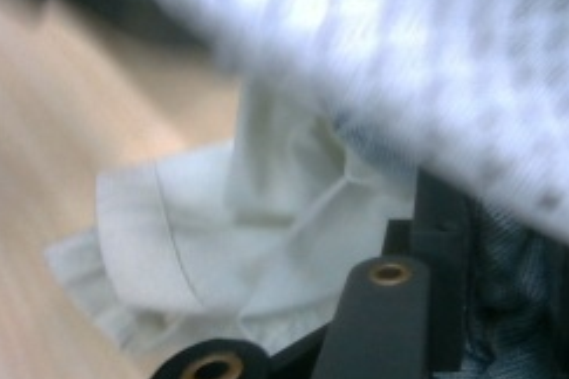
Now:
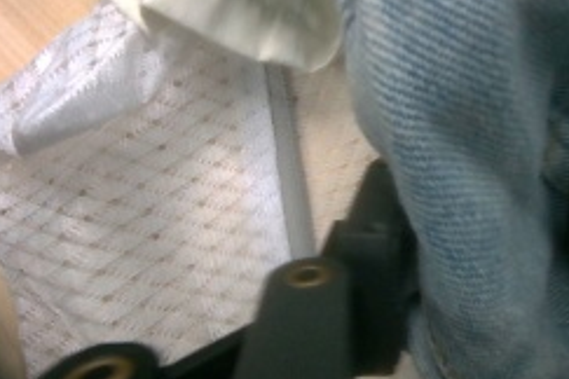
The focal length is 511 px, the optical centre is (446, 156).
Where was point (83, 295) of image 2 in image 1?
hidden
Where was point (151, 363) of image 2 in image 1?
on the gripper
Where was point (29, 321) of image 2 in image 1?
hidden
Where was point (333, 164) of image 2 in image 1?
hidden
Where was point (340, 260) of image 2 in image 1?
on the gripper
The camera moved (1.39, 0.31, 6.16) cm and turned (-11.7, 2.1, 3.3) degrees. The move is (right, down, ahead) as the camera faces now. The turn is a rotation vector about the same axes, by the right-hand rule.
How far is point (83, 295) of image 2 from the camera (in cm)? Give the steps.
Match in image 1: hidden, so can't triangulate
Depth ≈ 13.7 cm
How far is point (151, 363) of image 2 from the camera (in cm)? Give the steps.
Match in image 1: it moves with the camera, so can't triangulate
Depth ≈ 5.8 cm
